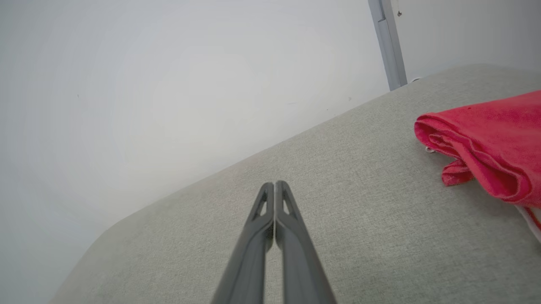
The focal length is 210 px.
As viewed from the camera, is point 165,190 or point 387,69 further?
point 165,190

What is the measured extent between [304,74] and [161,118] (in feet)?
1.394

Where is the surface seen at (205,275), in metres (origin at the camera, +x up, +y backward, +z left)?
(-0.155, -0.260, 0.080)

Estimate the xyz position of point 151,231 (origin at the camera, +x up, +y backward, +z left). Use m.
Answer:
(-0.165, -0.427, 0.242)

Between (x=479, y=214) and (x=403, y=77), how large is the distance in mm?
494

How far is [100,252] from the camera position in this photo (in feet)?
1.653

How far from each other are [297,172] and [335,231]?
119 mm

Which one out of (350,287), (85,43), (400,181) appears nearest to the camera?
(350,287)

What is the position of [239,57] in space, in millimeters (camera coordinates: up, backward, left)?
(239, -531, 76)

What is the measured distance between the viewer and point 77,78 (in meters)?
0.549

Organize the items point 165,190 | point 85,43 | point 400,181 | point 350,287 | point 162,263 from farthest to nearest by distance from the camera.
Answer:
1. point 165,190
2. point 85,43
3. point 162,263
4. point 400,181
5. point 350,287

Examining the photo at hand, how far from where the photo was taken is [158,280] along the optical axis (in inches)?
11.68

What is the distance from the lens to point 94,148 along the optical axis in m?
0.658

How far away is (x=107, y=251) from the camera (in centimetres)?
47.7

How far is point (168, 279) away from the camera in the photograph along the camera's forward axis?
0.942 ft

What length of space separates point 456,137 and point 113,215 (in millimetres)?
954

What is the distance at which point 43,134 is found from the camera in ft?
2.041

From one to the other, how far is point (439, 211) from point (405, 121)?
0.155 m

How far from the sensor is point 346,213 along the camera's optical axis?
225mm

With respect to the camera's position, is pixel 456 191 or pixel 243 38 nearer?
pixel 456 191

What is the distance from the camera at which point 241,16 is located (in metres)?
0.483

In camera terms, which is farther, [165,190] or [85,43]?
[165,190]

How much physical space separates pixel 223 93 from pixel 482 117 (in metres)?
0.524
